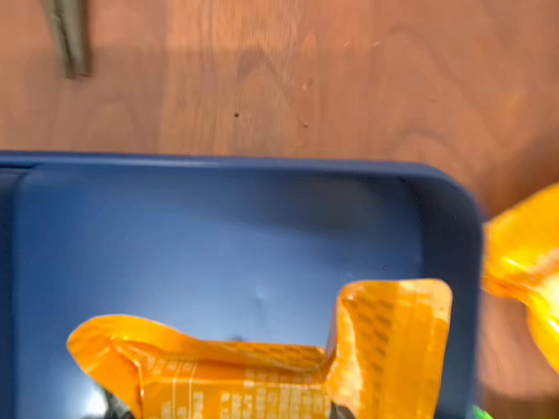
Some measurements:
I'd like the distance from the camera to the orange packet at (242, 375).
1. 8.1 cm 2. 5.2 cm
1
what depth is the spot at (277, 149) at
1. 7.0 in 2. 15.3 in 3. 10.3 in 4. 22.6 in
1
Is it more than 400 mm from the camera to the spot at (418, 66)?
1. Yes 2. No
2
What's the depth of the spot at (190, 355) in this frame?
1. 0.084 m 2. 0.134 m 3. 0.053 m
1
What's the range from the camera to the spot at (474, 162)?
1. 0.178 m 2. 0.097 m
1
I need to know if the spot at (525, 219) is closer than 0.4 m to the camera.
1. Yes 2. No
1
